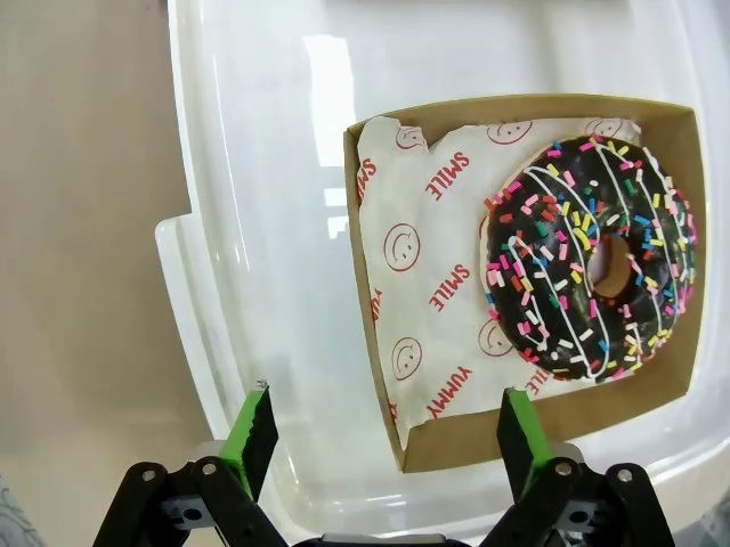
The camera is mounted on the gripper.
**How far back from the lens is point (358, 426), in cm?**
approximately 18.4 centimeters

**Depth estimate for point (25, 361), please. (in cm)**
approximately 17.9 centimeters

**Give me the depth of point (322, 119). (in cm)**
approximately 15.0 centimeters

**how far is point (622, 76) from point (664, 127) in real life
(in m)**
approximately 0.034 meters

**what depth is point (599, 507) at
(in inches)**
approximately 3.1 inches

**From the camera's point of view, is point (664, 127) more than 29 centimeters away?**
no

